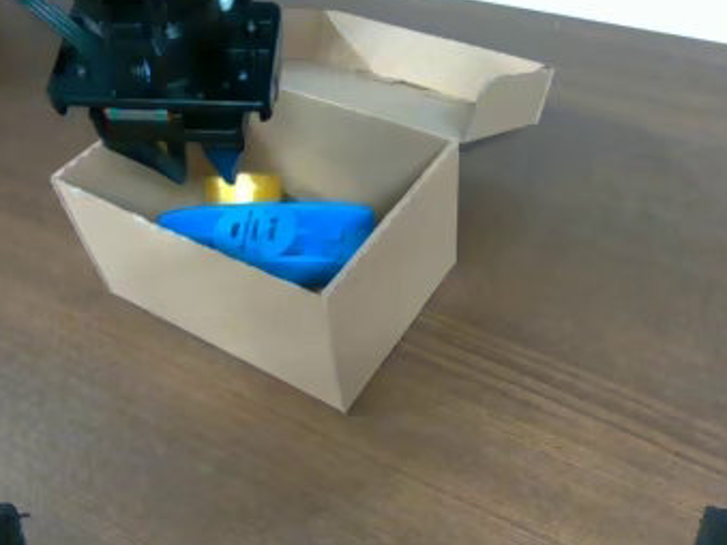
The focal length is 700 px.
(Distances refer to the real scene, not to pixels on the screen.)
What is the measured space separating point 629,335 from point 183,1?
1.003ft

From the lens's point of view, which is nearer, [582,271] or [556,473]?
[556,473]

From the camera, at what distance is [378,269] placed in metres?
0.367

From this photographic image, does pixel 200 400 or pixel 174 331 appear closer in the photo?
pixel 200 400

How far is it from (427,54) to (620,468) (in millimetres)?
327

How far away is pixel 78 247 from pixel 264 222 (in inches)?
6.24

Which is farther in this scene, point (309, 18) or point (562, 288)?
point (309, 18)

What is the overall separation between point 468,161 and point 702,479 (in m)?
0.281

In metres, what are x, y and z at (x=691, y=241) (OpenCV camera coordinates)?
(0.219, -0.021, 0.463)

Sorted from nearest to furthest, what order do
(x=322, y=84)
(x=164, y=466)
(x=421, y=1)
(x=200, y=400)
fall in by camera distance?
(x=164, y=466) → (x=200, y=400) → (x=322, y=84) → (x=421, y=1)

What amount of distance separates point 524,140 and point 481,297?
0.539 feet

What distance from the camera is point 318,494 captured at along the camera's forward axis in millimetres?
365

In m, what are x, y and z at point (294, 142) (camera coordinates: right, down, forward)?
(-0.046, -0.086, 0.467)

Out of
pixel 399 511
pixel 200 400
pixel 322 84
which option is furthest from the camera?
pixel 322 84

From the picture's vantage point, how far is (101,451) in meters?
0.393

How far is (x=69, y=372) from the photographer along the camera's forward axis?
43.2cm

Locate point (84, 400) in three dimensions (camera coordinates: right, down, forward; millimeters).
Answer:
(-168, 77, 418)

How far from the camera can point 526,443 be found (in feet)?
1.229

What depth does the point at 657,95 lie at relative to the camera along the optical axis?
1.882 feet

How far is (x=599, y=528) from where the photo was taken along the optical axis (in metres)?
0.340

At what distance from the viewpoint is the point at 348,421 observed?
39.3 centimetres

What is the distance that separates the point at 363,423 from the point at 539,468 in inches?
3.87

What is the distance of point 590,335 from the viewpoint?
16.47 inches
